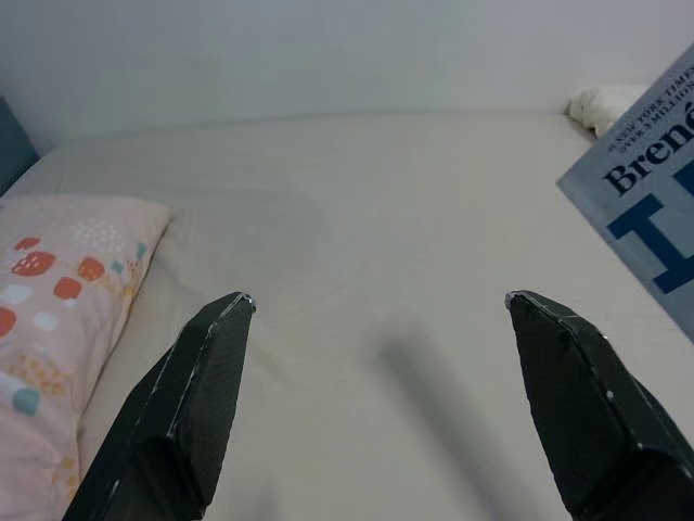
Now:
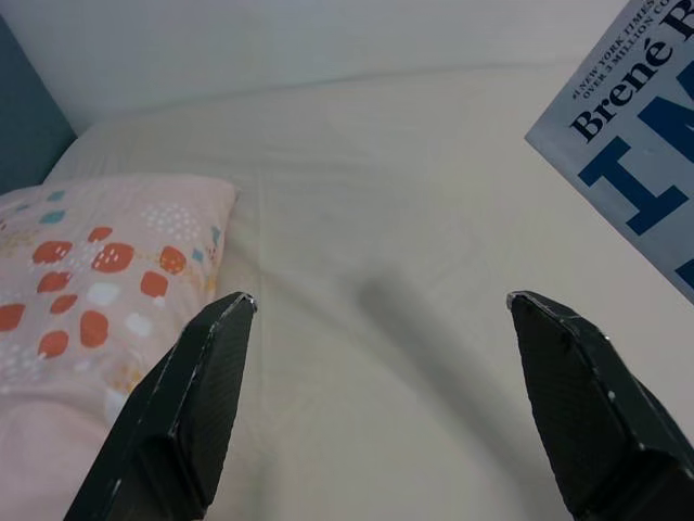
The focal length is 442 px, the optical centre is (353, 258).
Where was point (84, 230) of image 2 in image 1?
[13, 240]
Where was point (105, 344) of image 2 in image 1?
[8, 336]
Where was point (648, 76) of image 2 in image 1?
moved
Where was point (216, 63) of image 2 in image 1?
[171, 98]
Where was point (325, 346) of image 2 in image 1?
hidden
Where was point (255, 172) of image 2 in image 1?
[193, 197]
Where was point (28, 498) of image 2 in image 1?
out of view
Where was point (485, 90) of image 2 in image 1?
[412, 134]
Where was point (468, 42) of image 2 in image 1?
[401, 91]
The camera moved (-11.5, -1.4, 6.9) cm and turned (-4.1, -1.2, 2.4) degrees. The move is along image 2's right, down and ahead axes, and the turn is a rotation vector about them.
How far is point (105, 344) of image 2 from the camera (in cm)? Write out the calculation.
Match in image 1: (8, 336)
Lens distortion: small
Without the rotation = (8, 336) rotated by (4.1, 1.2, -2.4) degrees = (29, 317)
Disparity in x = 29 − 105 = -76 px
Pixels from centre = 29 − 353 = -324 px
Depth = (focal length × move right − pixels from centre × move ahead) ÷ disparity = (442 × (-11.5) − (-324) × 6.9) ÷ (-76) = (-5083 − (-2235.6)) ÷ (-76) = -2847.4 ÷ (-76) = 37.5 cm
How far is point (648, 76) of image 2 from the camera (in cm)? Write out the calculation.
Match in image 1: it moved, so can't triangulate
Estimated depth ≈ 19.6 cm
